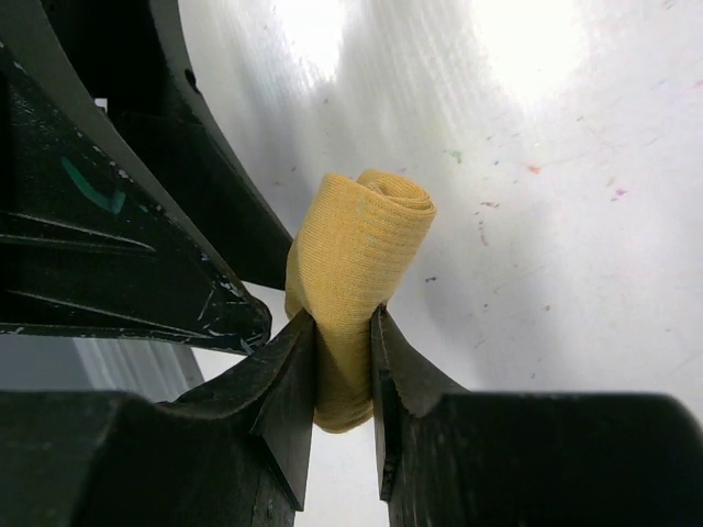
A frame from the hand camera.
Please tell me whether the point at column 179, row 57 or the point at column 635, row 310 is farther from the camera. The point at column 635, row 310
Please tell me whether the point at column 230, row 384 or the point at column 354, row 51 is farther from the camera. The point at column 354, row 51
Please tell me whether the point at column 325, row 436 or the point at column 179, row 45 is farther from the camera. The point at column 325, row 436
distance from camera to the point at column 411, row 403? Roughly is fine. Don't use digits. Seven centimetres
